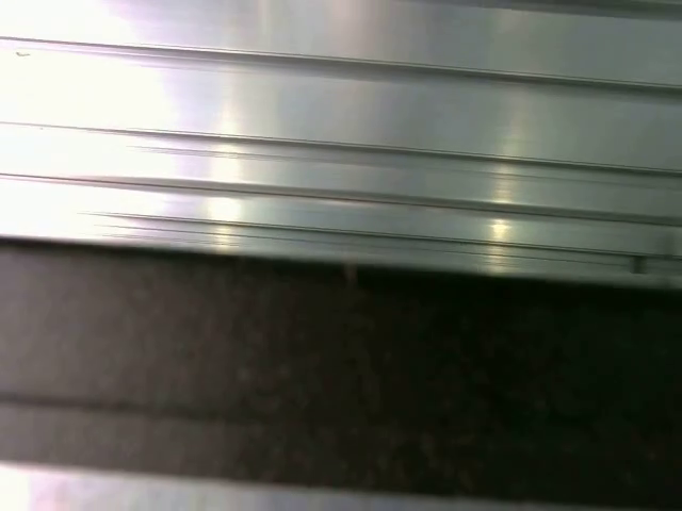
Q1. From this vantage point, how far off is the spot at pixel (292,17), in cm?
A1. I'd say 17.7cm.

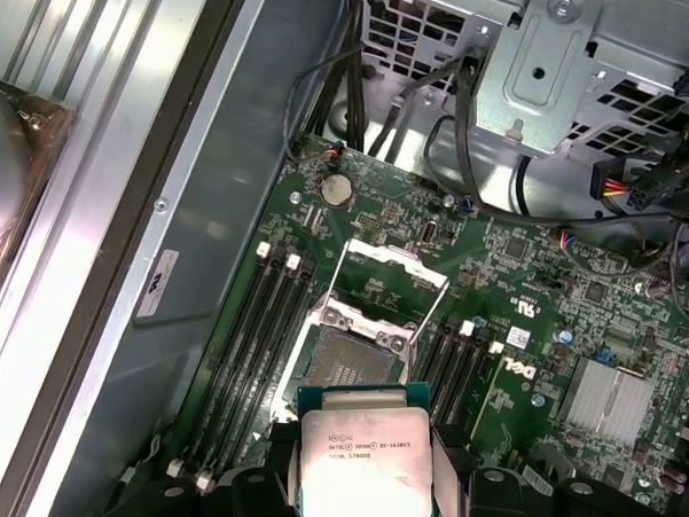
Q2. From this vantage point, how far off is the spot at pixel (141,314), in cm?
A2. I'd say 18.6cm.

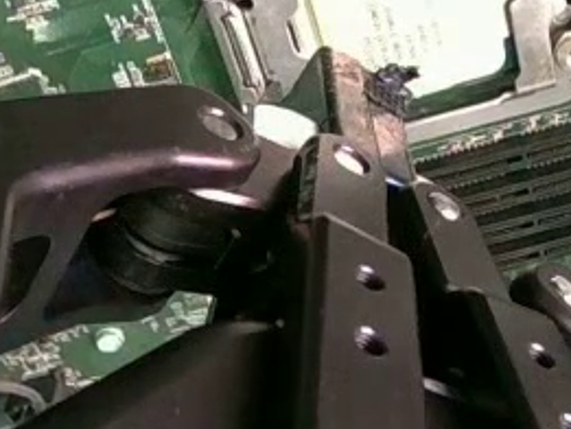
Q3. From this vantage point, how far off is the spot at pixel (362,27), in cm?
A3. I'd say 18.7cm.

